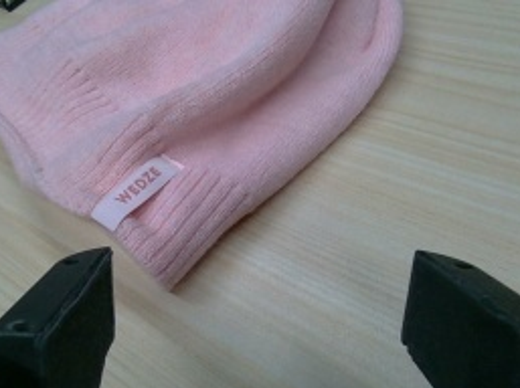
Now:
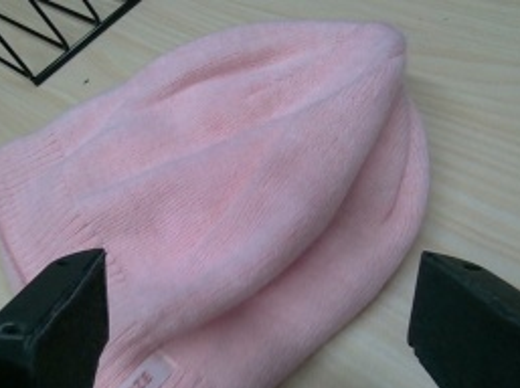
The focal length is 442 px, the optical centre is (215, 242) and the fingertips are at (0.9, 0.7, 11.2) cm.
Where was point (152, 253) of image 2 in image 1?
[146, 94]
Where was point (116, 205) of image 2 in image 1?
[109, 47]
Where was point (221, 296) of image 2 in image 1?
[224, 87]
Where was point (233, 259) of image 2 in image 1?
[231, 62]
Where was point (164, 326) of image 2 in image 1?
[170, 118]
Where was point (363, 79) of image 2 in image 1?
out of view
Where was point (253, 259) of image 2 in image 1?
[251, 55]
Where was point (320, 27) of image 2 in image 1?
out of view
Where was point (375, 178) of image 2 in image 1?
[351, 11]
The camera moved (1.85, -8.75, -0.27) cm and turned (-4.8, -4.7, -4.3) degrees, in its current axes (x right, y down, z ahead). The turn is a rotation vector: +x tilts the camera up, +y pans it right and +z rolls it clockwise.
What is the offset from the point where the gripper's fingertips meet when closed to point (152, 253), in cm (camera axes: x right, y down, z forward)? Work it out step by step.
Match in image 1: (146, 94)
Lens distortion: small
With the camera's turn undone = (146, 94) rotated by (4.8, 4.7, 4.3) degrees = (194, 49)
Shift in y = 49 - 253 = -204 px
Pixels from centre = 49 - 242 = -193 px
Depth = (focal length * move down - pixels from centre * move ahead) / shift = (442 * (-8.75) - (-193) * (-0.27)) / (-204) = (-3867.5 - 52.11) / (-204) = -3919.61 / (-204) = 19.2 cm
Right of the camera = (x - centre x) * depth / focal length = (152 - 215) * 19.2 / 442 = -2.7 cm
Down from the camera = (y - centre y) * depth / focal length = (253 - 242) * 19.2 / 442 = 0.5 cm
Offset = (right, down, depth) - fingertips = (-2.7, 0.5, 19.2) - (0.9, 0.7, 11.2) = (-3.6, -0.2, 8.0) cm
Would closing now pinch that exact spot? no
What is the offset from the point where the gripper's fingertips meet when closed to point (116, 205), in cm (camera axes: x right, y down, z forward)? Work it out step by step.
Match in image 1: (109, 47)
Lens distortion: small
With the camera's turn undone = (109, 47) rotated by (4.8, 4.7, 4.3) degrees = (160, -2)
Shift in y = -2 - 205 = -207 px
Pixels from centre = -2 - 242 = -244 px
Depth = (focal length * move down - pixels from centre * move ahead) / shift = (442 * (-8.75) - (-244) * (-0.27)) / (-207) = (-3867.5 - 65.88) / (-207) = -3933.38 / (-207) = 19.0 cm
Right of the camera = (x - centre x) * depth / focal length = (116 - 215) * 19.0 / 442 = -4.3 cm
Down from the camera = (y - centre y) * depth / focal length = (205 - 242) * 19.0 / 442 = -1.6 cm
Offset = (right, down, depth) - fingertips = (-4.3, -1.6, 19.0) - (0.9, 0.7, 11.2) = (-5.2, -2.3, 7.8) cm
Would closing now pinch that exact spot? no
